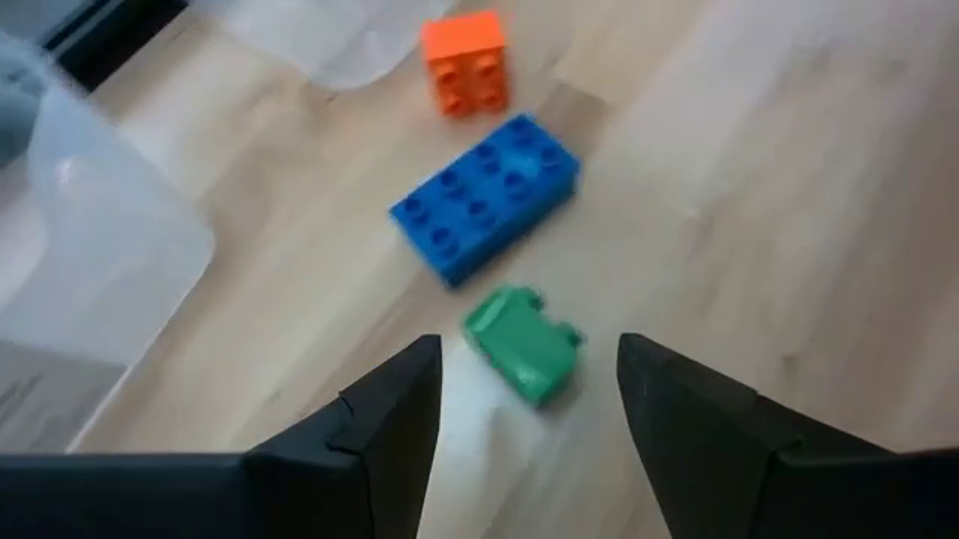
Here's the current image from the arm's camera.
Question: Quick question: the blue block @ (487, 195) or the small orange block @ (466, 60), which is closer to the gripper's fingertips?
Answer: The blue block

Question: To reach the small green block @ (522, 348) in this image, which way should the blue block @ (487, 195) go vertically?
Answer: Down

